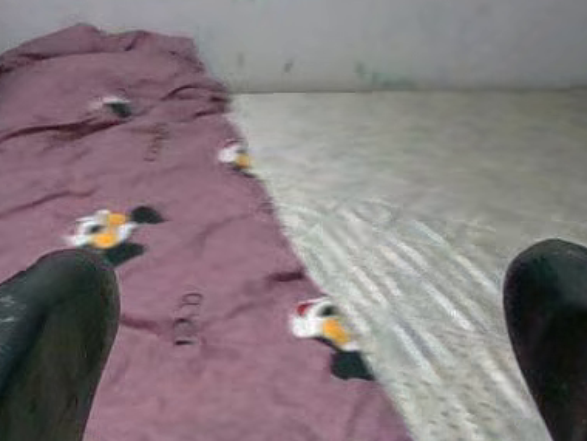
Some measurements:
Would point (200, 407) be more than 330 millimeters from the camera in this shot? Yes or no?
yes

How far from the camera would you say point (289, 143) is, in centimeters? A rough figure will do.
121

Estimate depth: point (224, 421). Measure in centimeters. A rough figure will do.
52

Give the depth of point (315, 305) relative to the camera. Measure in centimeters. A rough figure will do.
68

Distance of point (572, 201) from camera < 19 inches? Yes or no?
no

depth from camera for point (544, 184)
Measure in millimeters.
1099

